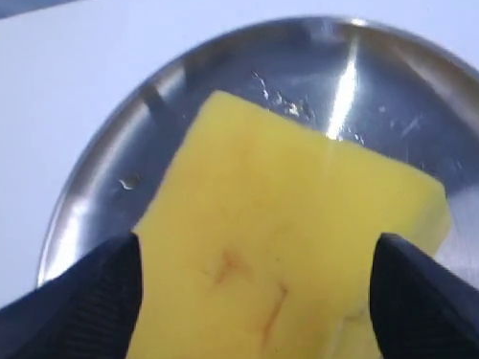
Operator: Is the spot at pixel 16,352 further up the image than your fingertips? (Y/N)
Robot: N.
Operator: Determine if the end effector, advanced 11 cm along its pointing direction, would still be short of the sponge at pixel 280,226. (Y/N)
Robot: N.
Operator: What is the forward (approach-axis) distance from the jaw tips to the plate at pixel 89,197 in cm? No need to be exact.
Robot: 15 cm.
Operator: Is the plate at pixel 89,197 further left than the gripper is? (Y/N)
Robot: Y.
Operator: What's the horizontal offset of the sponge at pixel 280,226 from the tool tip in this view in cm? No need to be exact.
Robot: Right by 1 cm.
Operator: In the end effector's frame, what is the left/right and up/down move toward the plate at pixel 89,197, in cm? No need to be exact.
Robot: Left by 9 cm / down by 4 cm.
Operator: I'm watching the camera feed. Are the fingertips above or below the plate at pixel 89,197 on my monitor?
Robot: Below.
